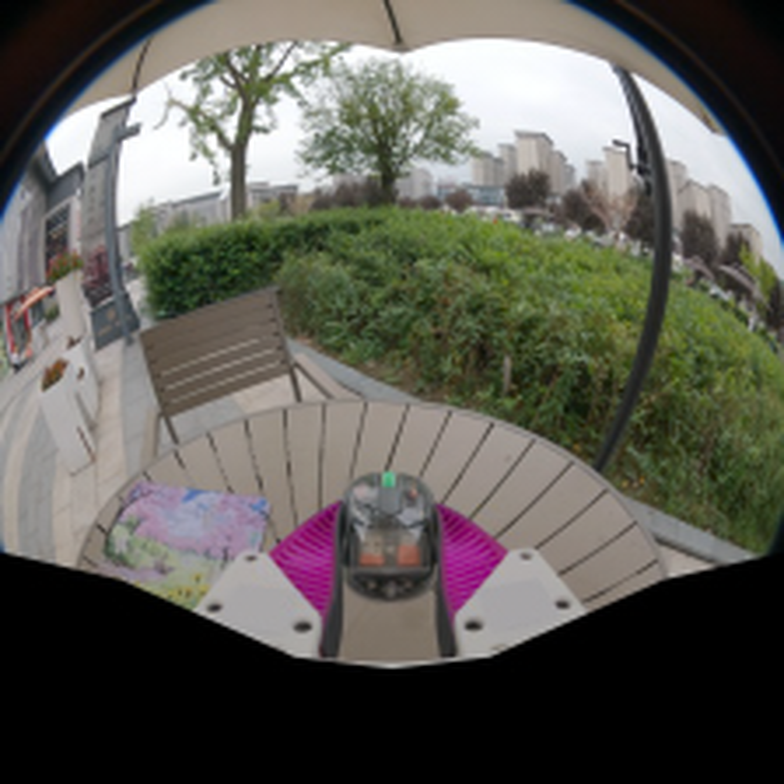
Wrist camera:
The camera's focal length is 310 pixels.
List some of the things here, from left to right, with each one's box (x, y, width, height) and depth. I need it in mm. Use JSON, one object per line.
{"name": "colorful floral cloth", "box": [98, 483, 172, 126], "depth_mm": 275}
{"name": "brown slatted chair", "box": [140, 287, 217, 179], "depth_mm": 872}

